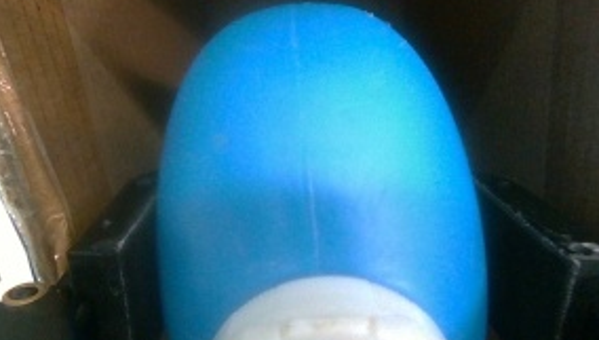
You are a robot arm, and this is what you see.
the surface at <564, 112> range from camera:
3.5 inches
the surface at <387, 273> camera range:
2.8 inches
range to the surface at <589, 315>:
2.8 inches
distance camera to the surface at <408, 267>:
2.8 inches
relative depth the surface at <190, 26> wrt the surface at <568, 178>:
4.1 inches
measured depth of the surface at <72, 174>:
2.9 inches
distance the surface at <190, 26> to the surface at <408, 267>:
5.6 inches
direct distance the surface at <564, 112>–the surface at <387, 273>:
1.9 inches
